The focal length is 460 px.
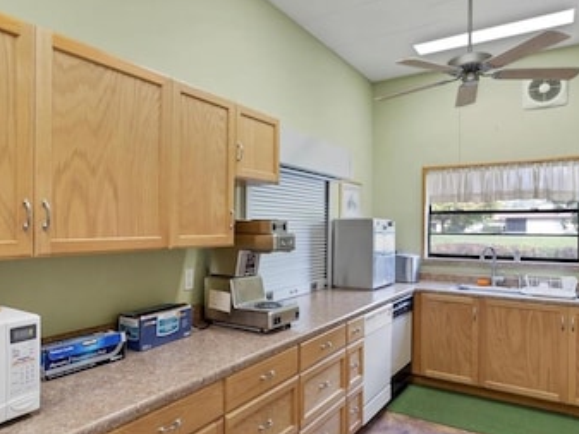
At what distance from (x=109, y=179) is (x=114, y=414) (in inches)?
35.2

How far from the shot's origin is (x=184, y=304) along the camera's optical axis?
8.40 feet

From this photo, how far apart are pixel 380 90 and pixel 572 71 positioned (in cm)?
267

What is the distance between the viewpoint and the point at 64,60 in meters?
1.62

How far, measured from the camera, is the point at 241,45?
3228 millimetres

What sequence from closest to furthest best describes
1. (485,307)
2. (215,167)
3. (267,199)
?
(215,167)
(267,199)
(485,307)

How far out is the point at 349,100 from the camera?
488 centimetres

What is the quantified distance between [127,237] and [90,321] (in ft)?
1.75

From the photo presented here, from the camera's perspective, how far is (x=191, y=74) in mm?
2766

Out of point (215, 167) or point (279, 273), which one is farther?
point (279, 273)

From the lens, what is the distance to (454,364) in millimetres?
4350

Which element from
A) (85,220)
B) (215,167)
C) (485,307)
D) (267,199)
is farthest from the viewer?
(485,307)

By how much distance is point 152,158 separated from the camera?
79.5 inches

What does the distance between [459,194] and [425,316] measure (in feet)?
4.44

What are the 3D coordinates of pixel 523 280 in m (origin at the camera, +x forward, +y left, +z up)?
(4.64, -2.19, -0.60)

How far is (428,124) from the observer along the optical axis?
16.8ft

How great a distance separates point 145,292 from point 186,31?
1.58m

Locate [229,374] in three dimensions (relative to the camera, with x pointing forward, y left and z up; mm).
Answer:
(1939, 264, -667)

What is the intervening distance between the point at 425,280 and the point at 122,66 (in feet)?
13.3

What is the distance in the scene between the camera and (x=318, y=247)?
14.1ft

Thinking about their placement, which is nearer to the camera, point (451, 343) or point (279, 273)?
point (279, 273)

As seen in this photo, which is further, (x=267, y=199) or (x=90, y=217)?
(x=267, y=199)

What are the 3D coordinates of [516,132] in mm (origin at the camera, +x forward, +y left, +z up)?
(4729, -2175, 825)
